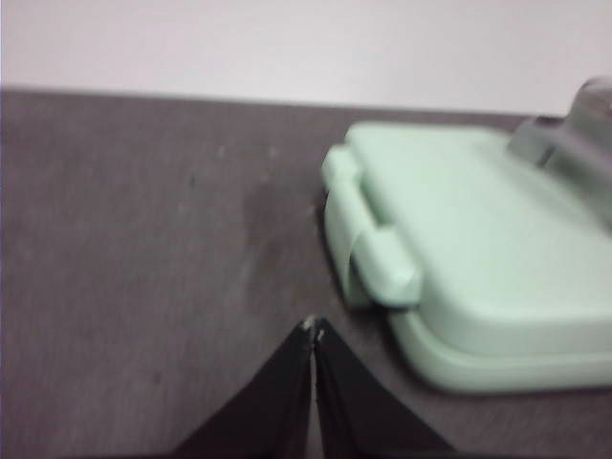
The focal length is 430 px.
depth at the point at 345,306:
323 mm
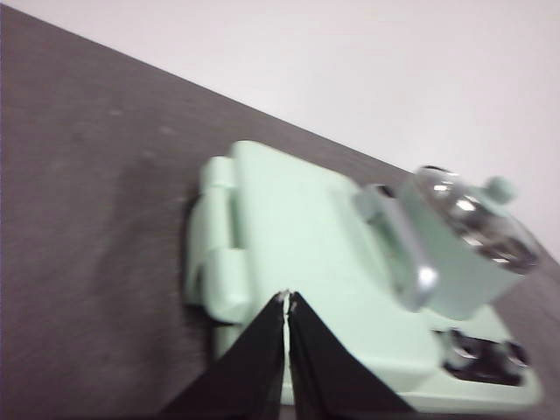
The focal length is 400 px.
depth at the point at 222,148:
571 mm
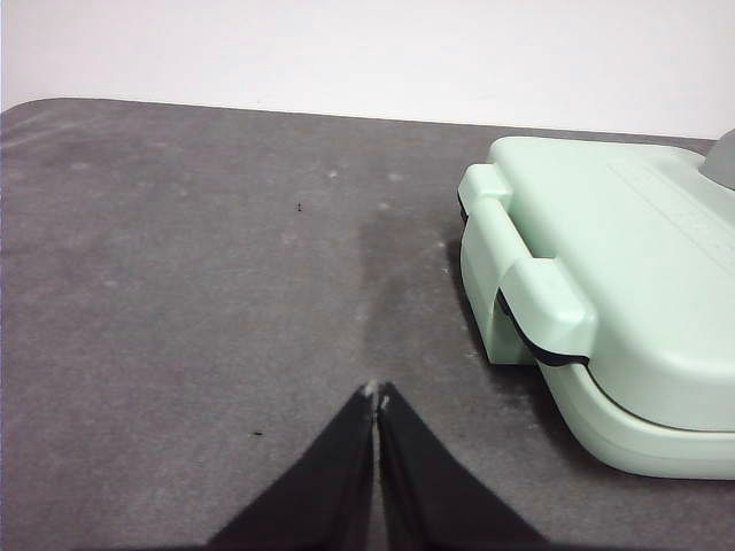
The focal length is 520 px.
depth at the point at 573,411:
232 mm
